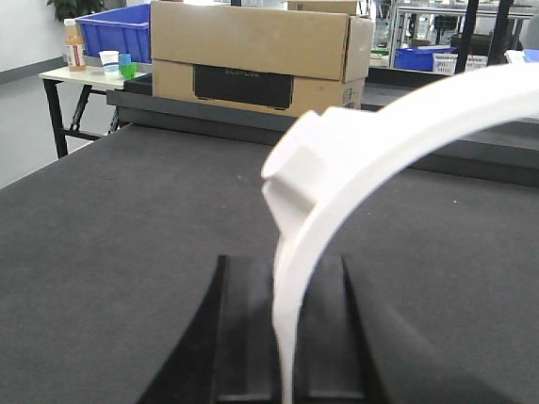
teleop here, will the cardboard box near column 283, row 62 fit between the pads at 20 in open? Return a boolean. true
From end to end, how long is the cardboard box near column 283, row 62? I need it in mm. ~505 mm
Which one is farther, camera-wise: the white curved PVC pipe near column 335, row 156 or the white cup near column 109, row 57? the white cup
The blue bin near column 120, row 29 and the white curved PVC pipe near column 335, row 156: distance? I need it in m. ~1.83 m
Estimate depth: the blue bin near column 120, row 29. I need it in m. ~1.74 m
